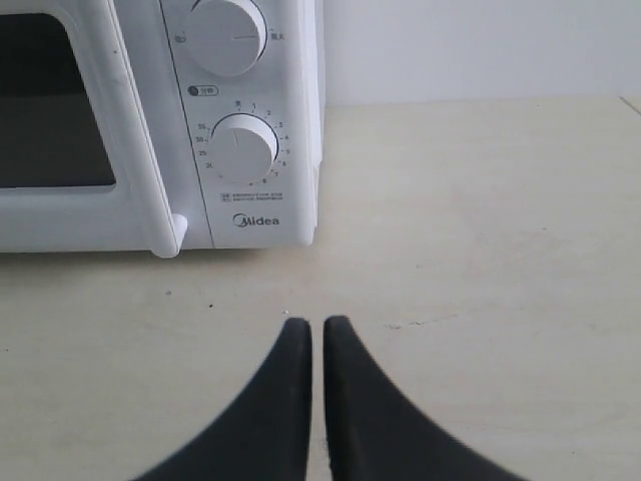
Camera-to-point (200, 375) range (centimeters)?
It's about 32.5 centimetres away.
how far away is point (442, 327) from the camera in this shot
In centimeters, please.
The depth is 34.8 centimetres.
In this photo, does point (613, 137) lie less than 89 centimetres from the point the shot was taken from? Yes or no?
yes
